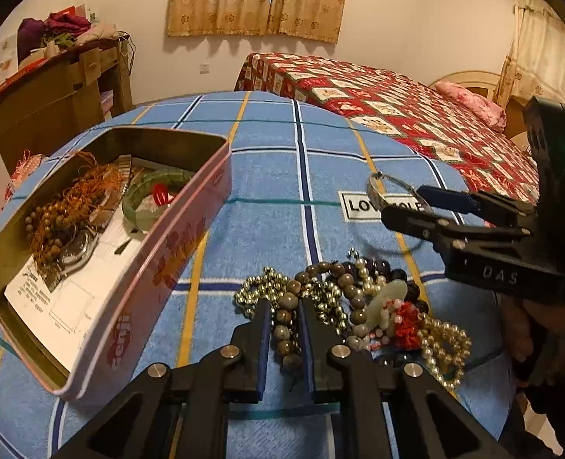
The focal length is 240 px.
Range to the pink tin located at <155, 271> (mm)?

~111mm

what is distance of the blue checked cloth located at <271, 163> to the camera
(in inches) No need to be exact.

~9in

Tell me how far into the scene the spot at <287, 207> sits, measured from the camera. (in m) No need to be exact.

~0.19m

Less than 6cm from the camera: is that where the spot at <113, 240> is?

no

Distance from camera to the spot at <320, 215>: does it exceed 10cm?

yes

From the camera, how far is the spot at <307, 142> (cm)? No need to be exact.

~26cm

